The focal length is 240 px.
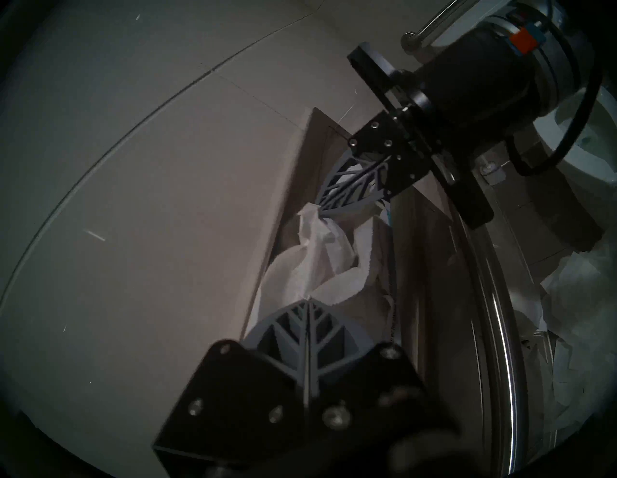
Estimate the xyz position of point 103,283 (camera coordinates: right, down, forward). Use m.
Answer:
(-0.100, 0.021, 0.100)

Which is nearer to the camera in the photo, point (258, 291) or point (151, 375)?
point (151, 375)

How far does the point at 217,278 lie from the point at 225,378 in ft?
0.258

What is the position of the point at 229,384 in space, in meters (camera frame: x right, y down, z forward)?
(-0.023, 0.042, 0.064)

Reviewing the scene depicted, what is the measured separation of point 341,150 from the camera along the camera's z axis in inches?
11.11

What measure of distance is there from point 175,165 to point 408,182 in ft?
0.521

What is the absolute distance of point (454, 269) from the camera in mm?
332

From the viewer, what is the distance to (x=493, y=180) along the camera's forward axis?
115.3cm

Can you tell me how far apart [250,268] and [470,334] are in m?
0.298

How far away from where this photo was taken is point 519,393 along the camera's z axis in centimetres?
16.5

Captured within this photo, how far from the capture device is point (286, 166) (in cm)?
22.1

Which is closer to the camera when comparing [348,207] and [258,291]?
[258,291]

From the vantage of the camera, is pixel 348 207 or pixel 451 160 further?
pixel 348 207

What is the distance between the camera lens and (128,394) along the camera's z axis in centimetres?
8.6

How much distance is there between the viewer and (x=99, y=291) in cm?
9.7

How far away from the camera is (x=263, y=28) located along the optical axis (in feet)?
1.199

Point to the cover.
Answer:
[320, 260]

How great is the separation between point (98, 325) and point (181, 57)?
259 millimetres
